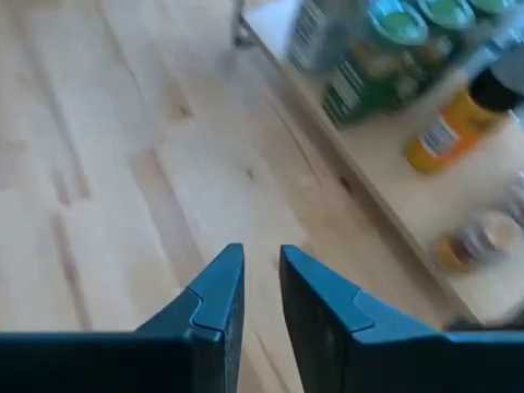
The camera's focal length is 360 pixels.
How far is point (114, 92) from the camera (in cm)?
40.7
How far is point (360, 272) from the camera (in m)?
0.34
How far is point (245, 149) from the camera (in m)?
0.39
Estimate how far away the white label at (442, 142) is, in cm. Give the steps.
Actual size ~ 2.4 cm
Opposite edges: (430, 130), (449, 149)
Size in the image = sqrt((449 - 430)**2 + (149 - 130)**2) = 27 px
Distance from the camera = focal length * actual size / size in the image = 360 * 2.4 / 27 = 32.0 cm
